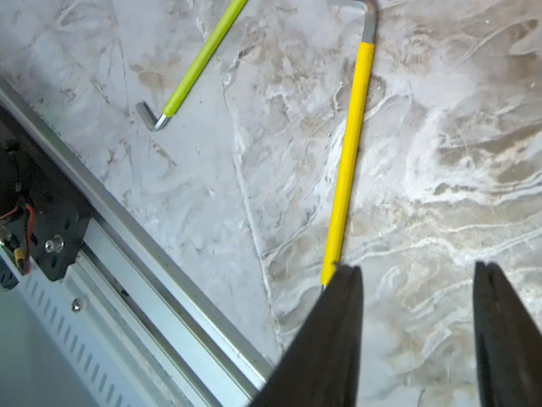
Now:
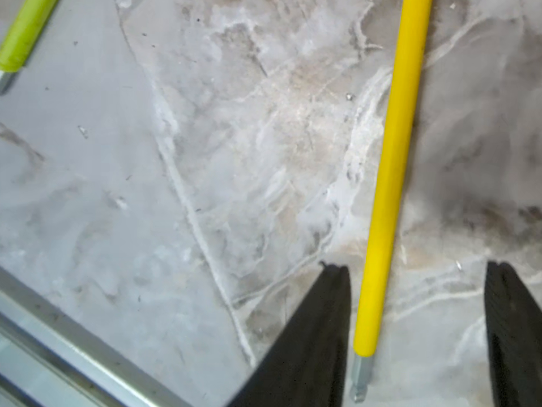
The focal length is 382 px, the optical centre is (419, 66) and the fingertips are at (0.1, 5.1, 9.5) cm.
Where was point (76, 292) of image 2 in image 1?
[180, 247]
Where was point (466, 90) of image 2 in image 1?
[384, 132]
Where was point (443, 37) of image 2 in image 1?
[373, 104]
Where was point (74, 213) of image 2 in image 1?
[186, 197]
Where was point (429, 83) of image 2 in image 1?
[366, 128]
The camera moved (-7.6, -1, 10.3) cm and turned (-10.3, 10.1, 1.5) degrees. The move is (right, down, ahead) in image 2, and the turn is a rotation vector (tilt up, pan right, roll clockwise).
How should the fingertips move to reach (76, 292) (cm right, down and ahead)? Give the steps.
Match in image 1: (180, 247)
Lens distortion: small
Corrected for the turn = (180, 247) rotated by (10.3, -10.1, -1.5) degrees = (101, 194)
Shift in y = 194 - 292 = -98 px
Pixels from centre = 194 - 66 = 128 px
Depth = (focal length * move down - pixels from centre * move ahead) / shift = (382 * (-1) - 128 * 10.3) / (-98) = (-382 - 1318.4) / (-98) = -1700.4 / (-98) = 17.4 cm
Right of the camera: about -15.7 cm
Down from the camera: about 9.7 cm
Offset = (right, down, depth) - fingertips = (-15.7, 9.7, 17.4) - (0.1, 5.1, 9.5) = (-15.8, 4.6, 7.9) cm
Between the fingers? no
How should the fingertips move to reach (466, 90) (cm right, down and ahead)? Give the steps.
Match in image 1: (384, 132)
Lens distortion: small
Corrected for the turn = (384, 132) rotated by (10.3, -10.1, -1.5) degrees = (316, 65)
Shift in x = 316 - 466 = -150 px
Pixels from centre = 316 - 419 = -103 px
Depth = (focal length * move right - pixels from centre * move ahead) / shift = (382 * (-7.6) - (-103) * 10.3) / (-150) = (-2903.2 - (-1060.9)) / (-150) = -1842.3 / (-150) = 12.3 cm
Right of the camera = (x - centre x) * depth / focal length = (466 - 419) * 12.3 / 382 = 1.5 cm
Down from the camera = (y - centre y) * depth / focal length = (90 - 66) * 12.3 / 382 = 0.8 cm
Offset = (right, down, depth) - fingertips = (1.5, 0.8, 12.3) - (0.1, 5.1, 9.5) = (1.4, -4.3, 2.8) cm
Between the fingers? no
